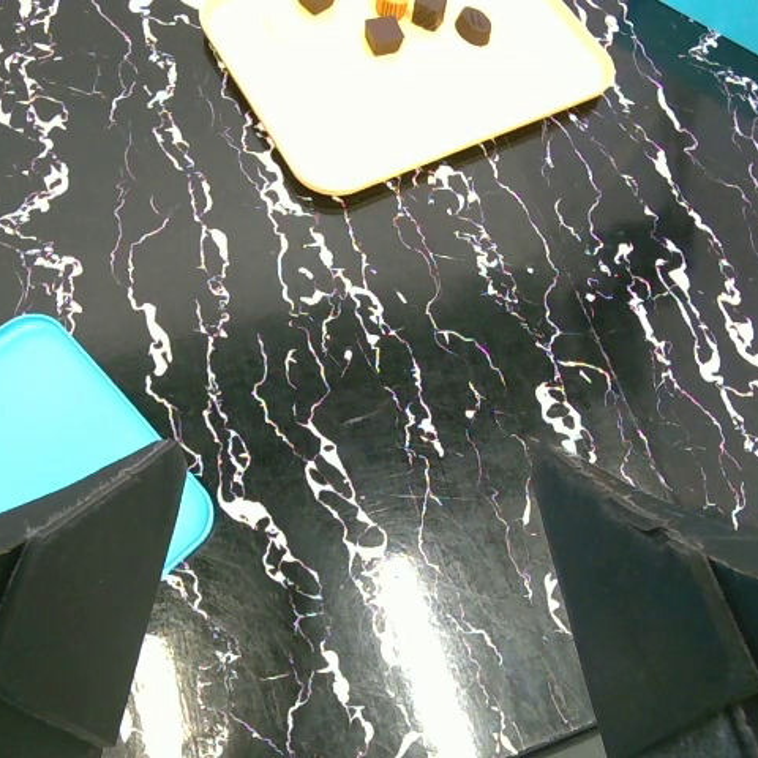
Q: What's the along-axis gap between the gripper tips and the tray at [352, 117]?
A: 15.4 inches.
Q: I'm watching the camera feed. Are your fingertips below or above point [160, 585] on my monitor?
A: Above.
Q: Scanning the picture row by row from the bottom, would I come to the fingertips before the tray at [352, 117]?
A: Yes.
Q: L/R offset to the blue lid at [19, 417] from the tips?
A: 8.2 inches to the left.
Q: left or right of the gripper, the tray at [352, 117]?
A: Left.
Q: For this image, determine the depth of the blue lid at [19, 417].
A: 14.5 inches.
